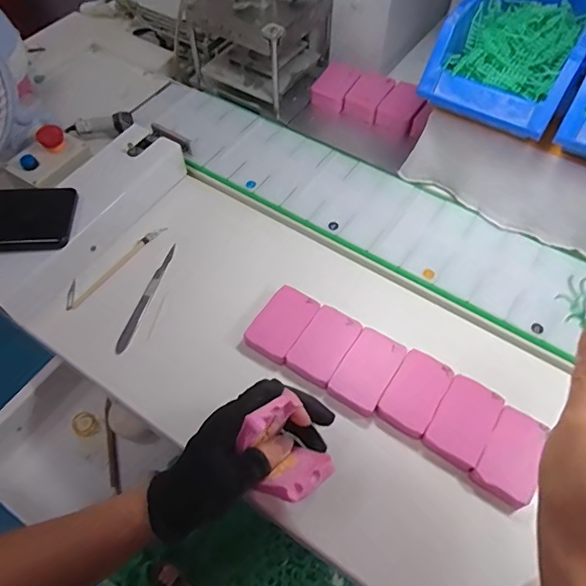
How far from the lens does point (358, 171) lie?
580mm

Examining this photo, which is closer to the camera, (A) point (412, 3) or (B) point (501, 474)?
(B) point (501, 474)

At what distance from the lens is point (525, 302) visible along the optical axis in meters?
0.473

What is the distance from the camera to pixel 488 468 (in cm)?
38.8

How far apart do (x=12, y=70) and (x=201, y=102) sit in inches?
8.63

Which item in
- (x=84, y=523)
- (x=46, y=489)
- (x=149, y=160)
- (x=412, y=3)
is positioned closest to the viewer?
(x=84, y=523)

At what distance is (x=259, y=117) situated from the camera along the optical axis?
2.086ft

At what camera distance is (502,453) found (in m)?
0.393

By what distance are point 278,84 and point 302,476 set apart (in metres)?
0.482

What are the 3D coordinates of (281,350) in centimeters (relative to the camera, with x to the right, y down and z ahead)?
(-1.1, 5.4, 44.6)

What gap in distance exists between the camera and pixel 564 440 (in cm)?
25.2

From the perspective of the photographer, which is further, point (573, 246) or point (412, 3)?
point (412, 3)

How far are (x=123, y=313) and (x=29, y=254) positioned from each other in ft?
0.348

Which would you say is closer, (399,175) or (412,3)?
(399,175)

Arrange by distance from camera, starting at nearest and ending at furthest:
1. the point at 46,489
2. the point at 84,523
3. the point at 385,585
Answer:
the point at 84,523 → the point at 385,585 → the point at 46,489

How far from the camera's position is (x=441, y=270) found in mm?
498

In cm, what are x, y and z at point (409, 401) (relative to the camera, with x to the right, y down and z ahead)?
(10.1, 9.4, 41.9)

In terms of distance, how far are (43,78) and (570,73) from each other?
70.1 centimetres

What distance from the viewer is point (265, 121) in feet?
2.070

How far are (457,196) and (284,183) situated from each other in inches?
7.96

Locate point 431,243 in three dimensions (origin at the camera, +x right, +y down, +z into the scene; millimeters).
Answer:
(148, -53, 517)

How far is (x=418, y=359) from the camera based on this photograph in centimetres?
43.7

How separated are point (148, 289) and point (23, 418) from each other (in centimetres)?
18.2
